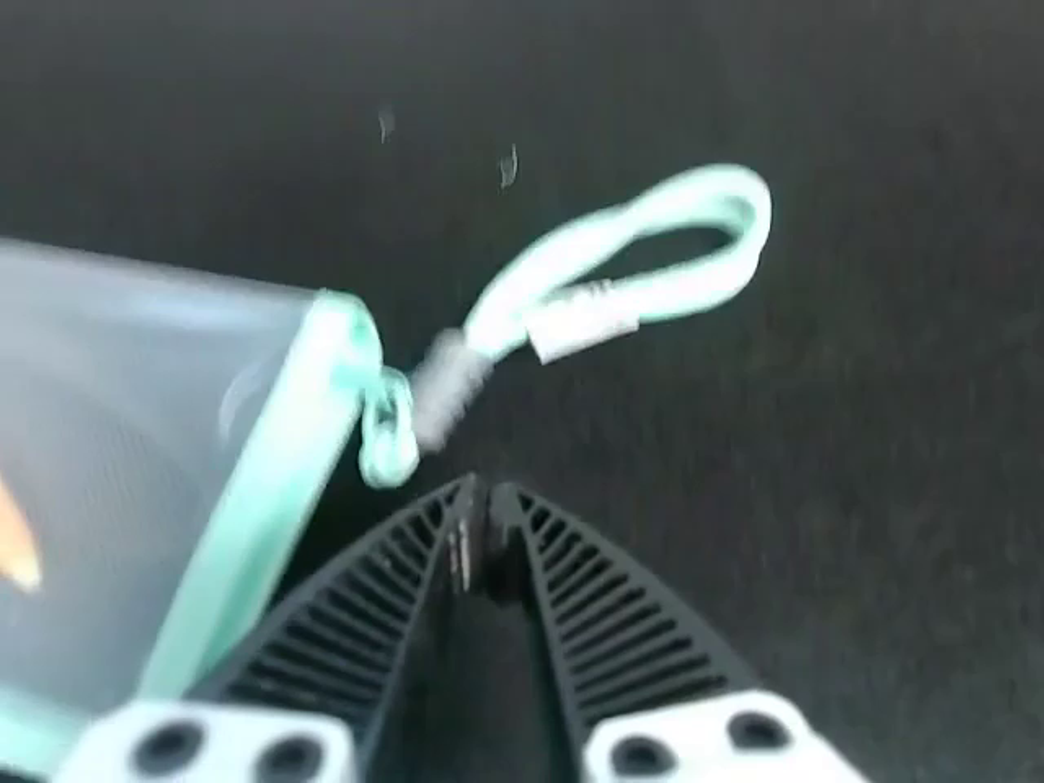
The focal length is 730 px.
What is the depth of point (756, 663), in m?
0.173
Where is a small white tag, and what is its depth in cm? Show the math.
Position in the image: (589, 317)
Edges: (531, 337), (621, 303)
Apparent size = √((621 - 531)² + (337 - 303)²) = 96 px
Real size ≈ 3.0 cm
Distance = focal length × real size / apparent size = 730 × 3.0 / 96 = 22.8 cm
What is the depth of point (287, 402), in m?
0.169
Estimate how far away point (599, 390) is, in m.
0.214
